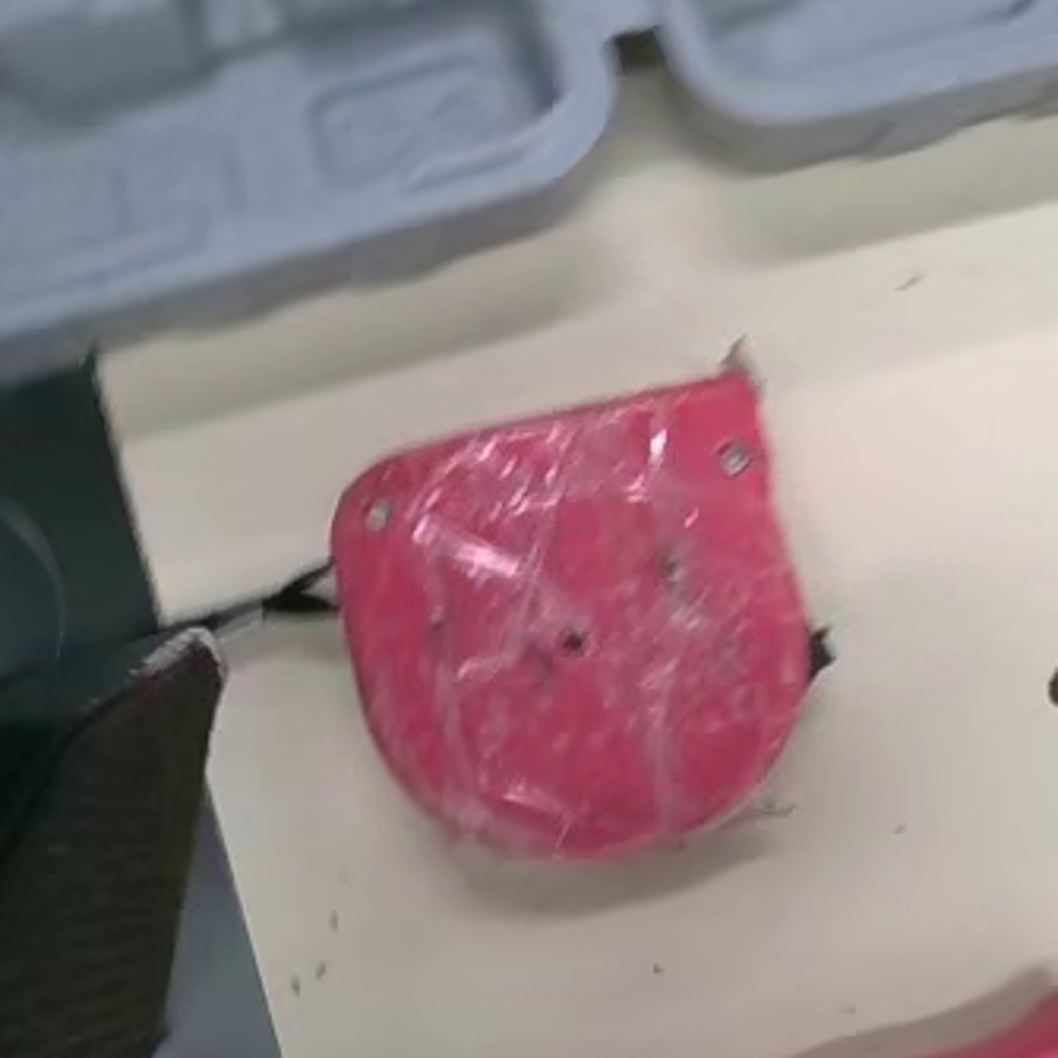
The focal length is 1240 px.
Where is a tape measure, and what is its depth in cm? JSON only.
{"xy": [570, 614], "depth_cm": 14.8}
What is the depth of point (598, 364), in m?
0.169
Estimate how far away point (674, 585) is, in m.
0.148
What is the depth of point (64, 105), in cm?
16.6
